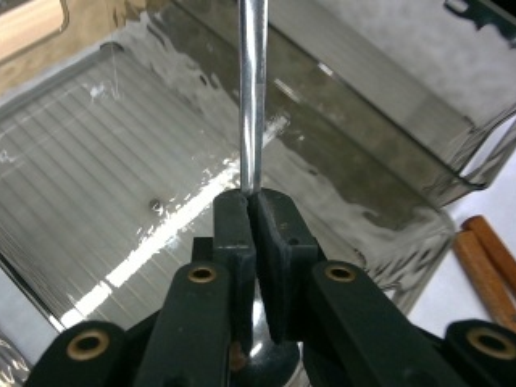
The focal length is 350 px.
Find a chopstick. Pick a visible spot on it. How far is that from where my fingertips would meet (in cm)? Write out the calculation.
Where the fingertips would meet: pixel (250, 217), depth ≈ 11.4 cm
Chopstick: pixel (486, 278), depth ≈ 23.0 cm
Ahead = object depth - fingertip depth = 23.0 - 11.4 = 11.6 cm
Right of the fingertips ≈ 16.6 cm
Down from the fingertips ≈ 4.8 cm
Total distance = √(ahead² + right² + down²) = √(11.6² + 16.6² + 4.8²) = 20.8 cm
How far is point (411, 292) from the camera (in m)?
0.149
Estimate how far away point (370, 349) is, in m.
0.051
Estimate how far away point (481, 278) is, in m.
0.230
